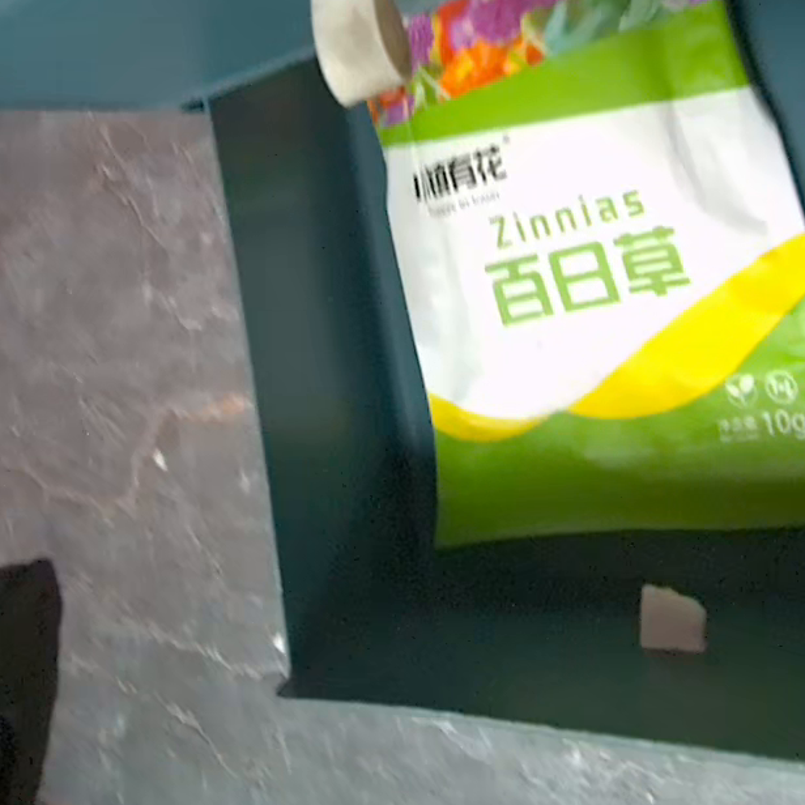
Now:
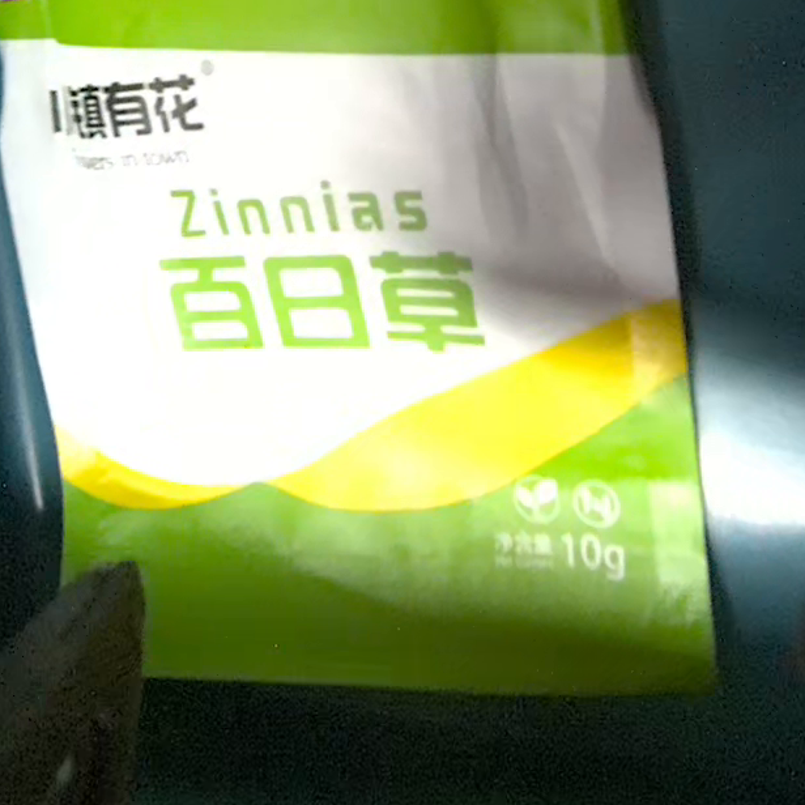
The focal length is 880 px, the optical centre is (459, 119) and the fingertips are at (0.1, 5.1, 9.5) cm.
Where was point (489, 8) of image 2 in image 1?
[663, 74]
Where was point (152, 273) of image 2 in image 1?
[481, 276]
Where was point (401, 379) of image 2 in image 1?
[642, 319]
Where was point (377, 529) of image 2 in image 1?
[639, 430]
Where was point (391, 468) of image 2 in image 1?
[642, 383]
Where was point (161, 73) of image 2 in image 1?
[479, 147]
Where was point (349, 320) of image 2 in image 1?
[604, 285]
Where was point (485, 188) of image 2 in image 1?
[677, 181]
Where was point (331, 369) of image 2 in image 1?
[597, 320]
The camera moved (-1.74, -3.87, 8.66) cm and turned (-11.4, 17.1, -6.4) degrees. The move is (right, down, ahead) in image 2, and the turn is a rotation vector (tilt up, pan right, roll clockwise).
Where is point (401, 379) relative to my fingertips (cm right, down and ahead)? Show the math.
Same point in image 1: (642, 319)
Lens distortion: small
Without the rotation = (642, 319) rotated by (11.4, -17.1, 6.4) degrees = (362, 142)
Parallax in y = 142 - 379 = -237 px
Pixels from centre = 142 - 119 = 23 px
Depth = (focal length · move down - pixels from centre · move ahead) / parallax = (880 · (-3.87) - 23 · 8.66) / (-237) = (-3405.6 - 199.18) / (-237) = -3604.78 / (-237) = 15.2 cm
Right of the camera ≈ -1.0 cm
Down from the camera ≈ 4.2 cm
From the fingertips = (right, down, depth) - fingertips = (-1.0, 4.2, 15.2) - (0.1, 5.1, 9.5) = (-1.1, -0.9, 5.7) cm
Between the fingers? no
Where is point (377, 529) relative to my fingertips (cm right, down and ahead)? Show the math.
Same point in image 1: (639, 430)
Lens distortion: small
Without the rotation = (639, 430) rotated by (11.4, -17.1, 6.4) degrees = (347, 243)
Parallax in y = 243 - 529 = -286 px
Pixels from centre = 243 - 119 = 124 px
Depth = (focal length · move down - pixels from centre · move ahead) / parallax = (880 · (-3.87) - 124 · 8.66) / (-286) = (-3405.6 - 1073.84) / (-286) = -4479.44 / (-286) = 15.7 cm
Right of the camera ≈ -1.5 cm
Down from the camera ≈ 6.8 cm
From the fingertips = (right, down, depth) - fingertips = (-1.5, 6.8, 15.7) - (0.1, 5.1, 9.5) = (-1.6, 1.7, 6.2) cm
Between the fingers? no
